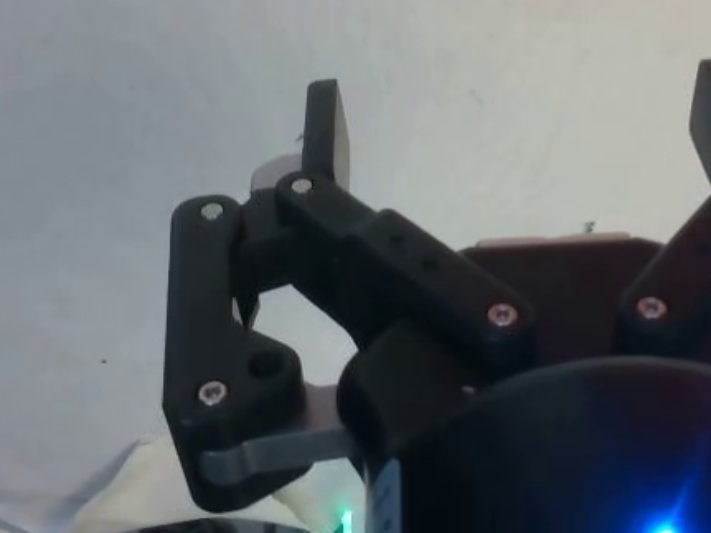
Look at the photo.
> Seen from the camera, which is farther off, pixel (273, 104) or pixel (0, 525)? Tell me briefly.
Pixel (0, 525) is the farther one.
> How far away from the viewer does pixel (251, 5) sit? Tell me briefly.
407 millimeters, roughly.
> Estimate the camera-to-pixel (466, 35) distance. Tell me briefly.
419 millimeters, roughly.
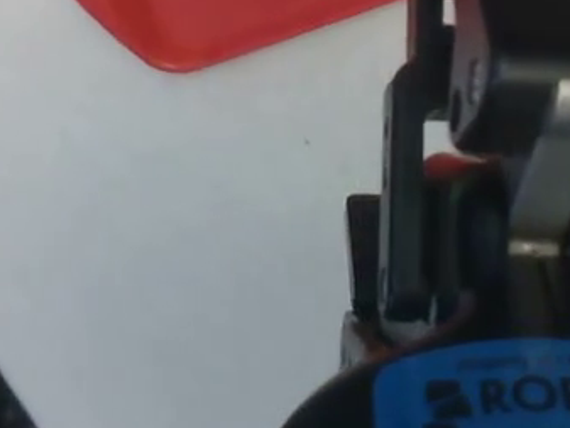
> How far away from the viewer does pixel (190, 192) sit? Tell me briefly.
644 millimeters, roughly.
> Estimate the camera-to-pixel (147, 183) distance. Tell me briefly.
646 millimeters, roughly.
